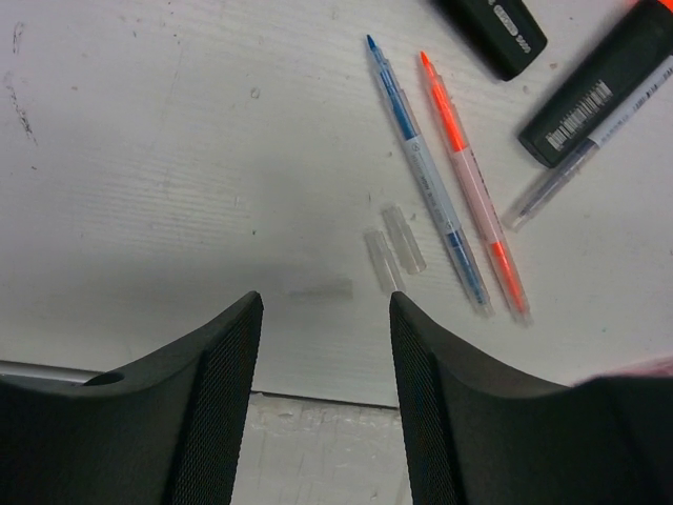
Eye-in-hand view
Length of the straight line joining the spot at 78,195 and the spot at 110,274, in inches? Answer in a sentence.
The 3D distance between the spot at 78,195 and the spot at 110,274 comes to 1.5 in.
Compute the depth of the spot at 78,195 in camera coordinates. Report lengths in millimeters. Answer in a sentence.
In camera coordinates, the spot at 78,195 has a depth of 180 mm.
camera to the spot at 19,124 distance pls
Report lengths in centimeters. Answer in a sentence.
The camera is separated from the spot at 19,124 by 17.0 cm.
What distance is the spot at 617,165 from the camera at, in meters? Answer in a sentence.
The spot at 617,165 has a depth from the camera of 0.200 m.
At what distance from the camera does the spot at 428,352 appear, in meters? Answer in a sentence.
The estimated depth of the spot at 428,352 from the camera is 0.092 m.
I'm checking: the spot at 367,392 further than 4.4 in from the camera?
Yes
